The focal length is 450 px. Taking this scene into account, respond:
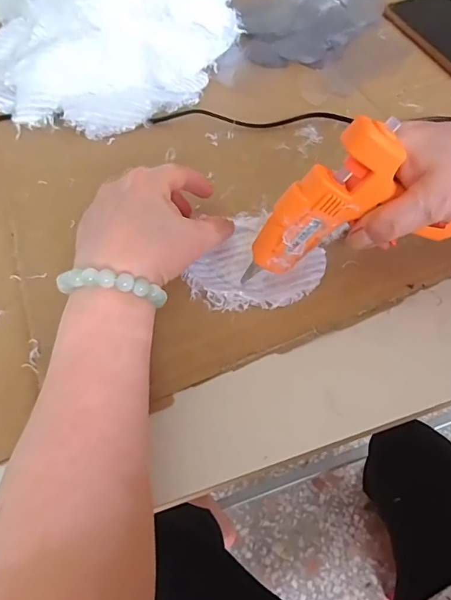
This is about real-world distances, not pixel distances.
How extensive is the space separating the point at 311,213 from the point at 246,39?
330 mm

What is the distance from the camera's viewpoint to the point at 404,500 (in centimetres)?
53.5

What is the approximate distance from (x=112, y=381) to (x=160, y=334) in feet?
0.252

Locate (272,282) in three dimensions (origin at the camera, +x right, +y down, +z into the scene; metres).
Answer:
(0.035, -0.013, 0.324)

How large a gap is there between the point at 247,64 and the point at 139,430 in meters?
0.413

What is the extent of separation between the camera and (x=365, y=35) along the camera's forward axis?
490mm

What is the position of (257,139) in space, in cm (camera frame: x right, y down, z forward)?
(3.1, -14.8, 41.3)

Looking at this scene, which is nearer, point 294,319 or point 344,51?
point 294,319

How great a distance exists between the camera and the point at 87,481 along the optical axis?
0.676 feet

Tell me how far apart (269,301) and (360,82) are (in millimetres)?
284

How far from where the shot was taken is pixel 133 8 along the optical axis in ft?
1.375

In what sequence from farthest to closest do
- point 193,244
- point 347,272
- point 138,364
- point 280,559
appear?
point 280,559 > point 347,272 > point 193,244 > point 138,364

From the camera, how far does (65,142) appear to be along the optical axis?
428 millimetres

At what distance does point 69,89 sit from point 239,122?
16.5 cm

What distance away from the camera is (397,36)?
1.592ft

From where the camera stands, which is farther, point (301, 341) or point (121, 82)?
point (121, 82)

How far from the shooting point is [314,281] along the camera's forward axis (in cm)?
31.9

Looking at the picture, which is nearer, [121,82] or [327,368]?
[327,368]

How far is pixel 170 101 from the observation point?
0.440 m

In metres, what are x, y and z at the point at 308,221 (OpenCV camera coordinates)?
(0.051, -0.048, 0.270)

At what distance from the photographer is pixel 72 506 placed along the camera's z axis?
0.199 m

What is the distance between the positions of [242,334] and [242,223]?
0.093 m

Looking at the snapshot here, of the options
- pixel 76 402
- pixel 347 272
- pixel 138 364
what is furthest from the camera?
pixel 347 272
